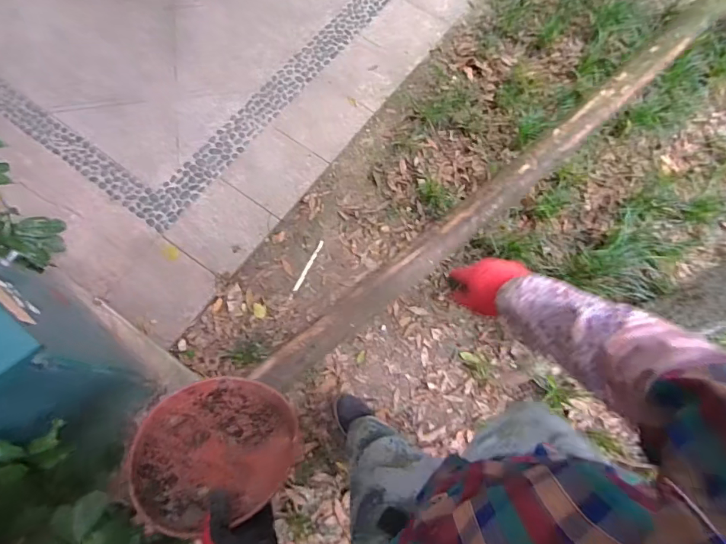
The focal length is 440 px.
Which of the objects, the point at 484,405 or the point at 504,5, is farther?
the point at 504,5

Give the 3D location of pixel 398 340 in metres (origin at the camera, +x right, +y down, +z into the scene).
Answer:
(0.122, 0.235, 1.527)

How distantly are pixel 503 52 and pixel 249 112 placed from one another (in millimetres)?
1151

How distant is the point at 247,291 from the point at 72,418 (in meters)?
0.70

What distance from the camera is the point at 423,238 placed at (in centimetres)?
93.1

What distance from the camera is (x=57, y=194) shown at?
159.1cm

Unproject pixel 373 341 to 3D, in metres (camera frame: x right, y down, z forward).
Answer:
(0.036, 0.240, 1.516)

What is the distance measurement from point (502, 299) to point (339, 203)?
1.18 metres

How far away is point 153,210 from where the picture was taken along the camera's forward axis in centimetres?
163.3

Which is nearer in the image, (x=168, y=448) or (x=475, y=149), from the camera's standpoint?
(x=168, y=448)

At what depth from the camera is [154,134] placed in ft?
5.69

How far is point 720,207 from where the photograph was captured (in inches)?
68.60

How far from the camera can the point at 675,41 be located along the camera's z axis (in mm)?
1211

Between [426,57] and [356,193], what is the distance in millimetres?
759

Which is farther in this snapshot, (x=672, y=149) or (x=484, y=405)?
(x=672, y=149)

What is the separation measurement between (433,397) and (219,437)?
945 millimetres

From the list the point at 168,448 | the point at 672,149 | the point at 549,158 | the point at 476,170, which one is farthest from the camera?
the point at 672,149

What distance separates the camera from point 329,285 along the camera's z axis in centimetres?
157.7

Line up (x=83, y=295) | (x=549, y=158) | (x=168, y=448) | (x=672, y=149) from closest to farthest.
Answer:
(x=168, y=448)
(x=549, y=158)
(x=83, y=295)
(x=672, y=149)

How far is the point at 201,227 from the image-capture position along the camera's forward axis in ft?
5.34

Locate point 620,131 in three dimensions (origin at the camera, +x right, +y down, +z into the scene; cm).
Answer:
(106.4, -58.3, 182.5)

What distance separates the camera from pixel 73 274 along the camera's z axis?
1.50m

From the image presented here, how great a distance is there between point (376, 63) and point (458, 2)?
1.851ft
